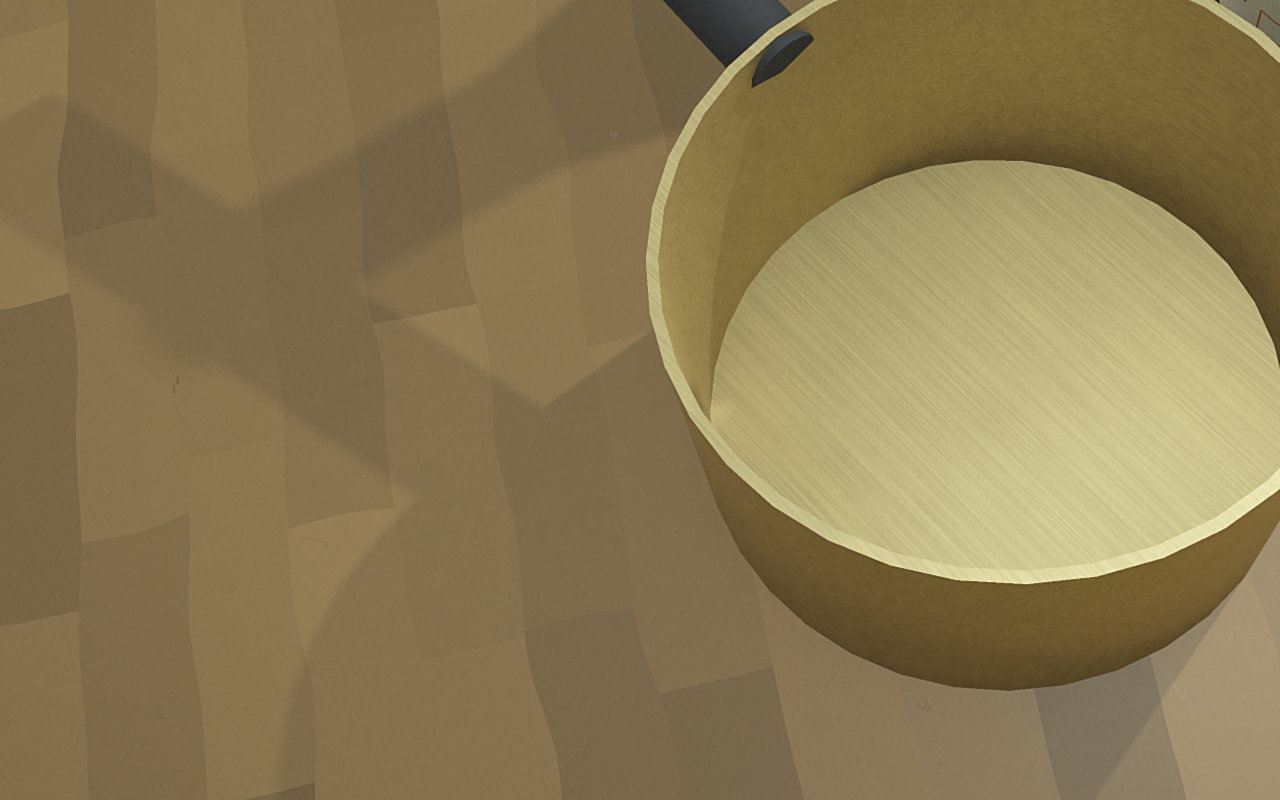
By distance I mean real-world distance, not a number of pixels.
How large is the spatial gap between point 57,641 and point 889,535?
0.793 ft

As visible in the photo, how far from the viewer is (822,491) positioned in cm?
49.9

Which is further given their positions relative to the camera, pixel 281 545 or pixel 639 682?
pixel 281 545

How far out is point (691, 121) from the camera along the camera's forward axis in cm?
44.8

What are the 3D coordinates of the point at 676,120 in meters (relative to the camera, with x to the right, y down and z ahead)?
(0.011, -0.088, 0.562)

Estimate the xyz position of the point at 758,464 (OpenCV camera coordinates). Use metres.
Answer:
(0.034, 0.018, 0.505)

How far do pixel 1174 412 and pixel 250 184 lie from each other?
0.967ft

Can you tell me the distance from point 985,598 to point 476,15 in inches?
11.40

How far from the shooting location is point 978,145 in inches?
20.81

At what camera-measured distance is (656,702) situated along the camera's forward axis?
48.5 cm

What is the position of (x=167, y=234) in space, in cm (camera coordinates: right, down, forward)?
(-15.2, -5.3, 57.3)

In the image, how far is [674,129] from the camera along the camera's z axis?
22.08 inches

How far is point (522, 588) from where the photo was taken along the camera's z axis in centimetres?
50.4

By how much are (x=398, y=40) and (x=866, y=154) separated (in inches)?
6.64

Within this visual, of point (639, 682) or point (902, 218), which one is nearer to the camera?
point (639, 682)

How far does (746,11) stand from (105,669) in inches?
10.19

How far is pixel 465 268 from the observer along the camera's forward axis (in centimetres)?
55.1

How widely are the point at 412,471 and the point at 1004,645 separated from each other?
0.606 feet

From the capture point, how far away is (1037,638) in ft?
1.398

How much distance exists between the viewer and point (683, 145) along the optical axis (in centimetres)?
44.5
